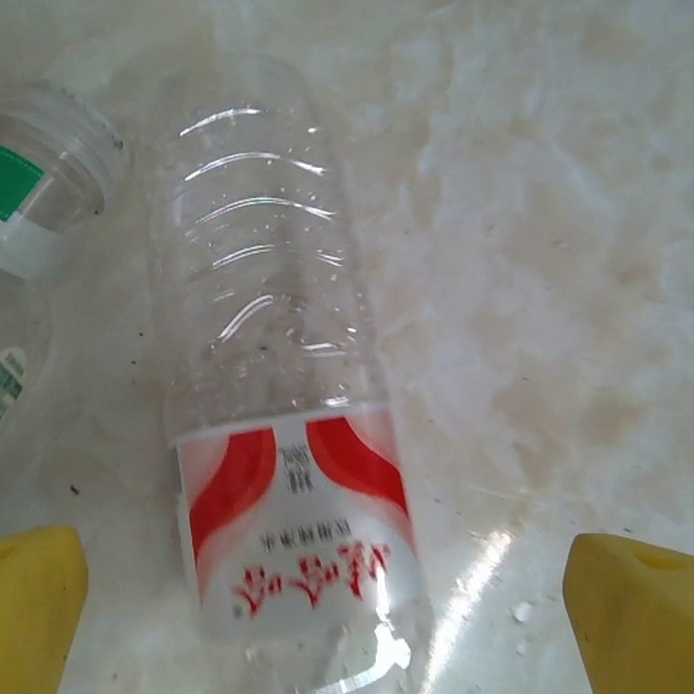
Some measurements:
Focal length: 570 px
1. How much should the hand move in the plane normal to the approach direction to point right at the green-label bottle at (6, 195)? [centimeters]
8.5 left, 4.3 up
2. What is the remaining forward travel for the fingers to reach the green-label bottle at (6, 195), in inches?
3.3
